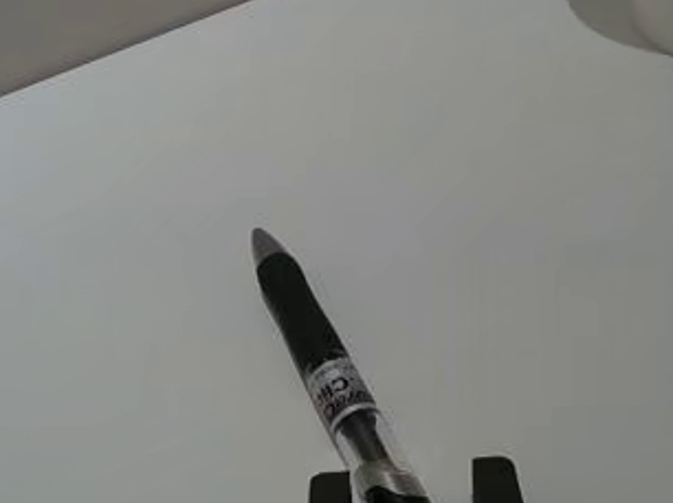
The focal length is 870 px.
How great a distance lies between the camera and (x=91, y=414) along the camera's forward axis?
0.214 m

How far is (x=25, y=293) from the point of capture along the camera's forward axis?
23.8cm

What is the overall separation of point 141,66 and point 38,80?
1.91 inches

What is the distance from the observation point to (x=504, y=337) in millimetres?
215

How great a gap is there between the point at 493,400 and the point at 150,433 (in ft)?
0.269

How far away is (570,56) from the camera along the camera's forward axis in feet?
0.915

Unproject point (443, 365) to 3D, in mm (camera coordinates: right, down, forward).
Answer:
(26, 28, 212)

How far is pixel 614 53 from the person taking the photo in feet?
0.911

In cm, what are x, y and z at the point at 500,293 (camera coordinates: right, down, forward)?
(4.2, 1.1, 22.2)

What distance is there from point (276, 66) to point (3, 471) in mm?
153

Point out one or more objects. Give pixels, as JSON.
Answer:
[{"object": "pen", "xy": [333, 383]}]

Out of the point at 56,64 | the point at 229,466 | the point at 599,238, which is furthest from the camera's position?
the point at 56,64

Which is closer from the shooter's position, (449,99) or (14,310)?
(14,310)

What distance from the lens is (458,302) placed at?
22.2 centimetres

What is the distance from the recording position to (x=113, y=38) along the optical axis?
33.0cm

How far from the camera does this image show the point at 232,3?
1.148 ft

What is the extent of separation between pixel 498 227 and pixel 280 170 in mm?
67

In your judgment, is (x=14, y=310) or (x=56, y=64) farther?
(x=56, y=64)
